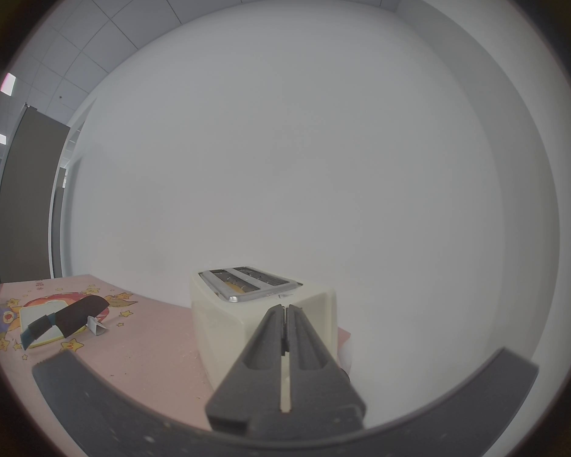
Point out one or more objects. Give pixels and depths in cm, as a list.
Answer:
- bread (234, 288): 16.2 cm

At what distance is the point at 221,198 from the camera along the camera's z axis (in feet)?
1.34

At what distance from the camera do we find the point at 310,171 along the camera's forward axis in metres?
0.39

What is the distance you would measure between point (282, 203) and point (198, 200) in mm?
243

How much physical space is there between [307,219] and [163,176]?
0.49 m

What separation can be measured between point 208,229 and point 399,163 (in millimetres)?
566

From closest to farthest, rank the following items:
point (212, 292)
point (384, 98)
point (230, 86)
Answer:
point (212, 292) < point (384, 98) < point (230, 86)

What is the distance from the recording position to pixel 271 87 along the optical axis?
414mm

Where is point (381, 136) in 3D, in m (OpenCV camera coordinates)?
(0.278, -0.268, 0.374)

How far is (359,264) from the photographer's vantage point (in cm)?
35.8

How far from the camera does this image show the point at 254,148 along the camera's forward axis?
0.41 m

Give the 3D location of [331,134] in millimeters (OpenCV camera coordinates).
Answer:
(129, -263, 390)

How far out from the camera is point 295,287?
172 millimetres

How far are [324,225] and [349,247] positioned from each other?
0.08 meters

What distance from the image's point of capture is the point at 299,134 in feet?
1.31

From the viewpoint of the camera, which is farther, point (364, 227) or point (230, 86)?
point (230, 86)

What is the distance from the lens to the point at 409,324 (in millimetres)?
333

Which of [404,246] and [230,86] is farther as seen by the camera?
[230,86]
